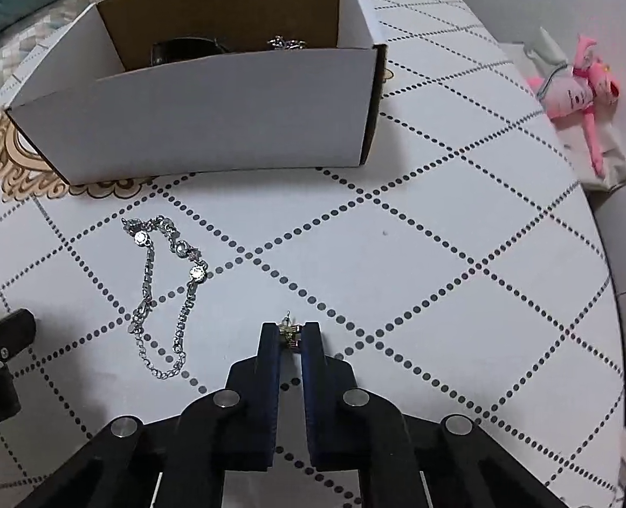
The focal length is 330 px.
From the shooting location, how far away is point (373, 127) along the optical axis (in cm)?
13.8

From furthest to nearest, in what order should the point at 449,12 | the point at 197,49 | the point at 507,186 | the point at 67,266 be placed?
1. the point at 449,12
2. the point at 197,49
3. the point at 507,186
4. the point at 67,266

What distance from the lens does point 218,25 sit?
0.600 ft

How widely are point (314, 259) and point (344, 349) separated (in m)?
0.041

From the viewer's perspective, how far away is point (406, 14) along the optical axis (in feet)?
0.794

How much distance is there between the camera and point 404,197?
0.157m

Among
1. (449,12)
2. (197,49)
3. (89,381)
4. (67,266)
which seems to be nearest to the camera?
(89,381)

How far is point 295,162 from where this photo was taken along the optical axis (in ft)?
0.525

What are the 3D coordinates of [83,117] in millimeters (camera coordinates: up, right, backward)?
(62, -104, -116)

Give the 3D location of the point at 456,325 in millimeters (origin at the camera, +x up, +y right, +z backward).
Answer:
(-31, 62, -132)

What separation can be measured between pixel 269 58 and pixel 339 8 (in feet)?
0.412

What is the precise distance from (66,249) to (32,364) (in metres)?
0.066

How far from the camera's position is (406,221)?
15.2cm

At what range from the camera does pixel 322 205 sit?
15.5 cm

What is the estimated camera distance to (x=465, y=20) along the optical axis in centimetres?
24.6

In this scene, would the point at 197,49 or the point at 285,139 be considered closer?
the point at 285,139

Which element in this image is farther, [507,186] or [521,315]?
[507,186]

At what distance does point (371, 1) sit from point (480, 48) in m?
0.114

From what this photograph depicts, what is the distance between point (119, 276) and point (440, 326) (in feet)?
0.485

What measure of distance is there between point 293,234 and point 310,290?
2.7 centimetres

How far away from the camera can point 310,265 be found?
143 mm

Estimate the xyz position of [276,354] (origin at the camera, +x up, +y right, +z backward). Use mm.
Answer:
(-33, -12, -104)
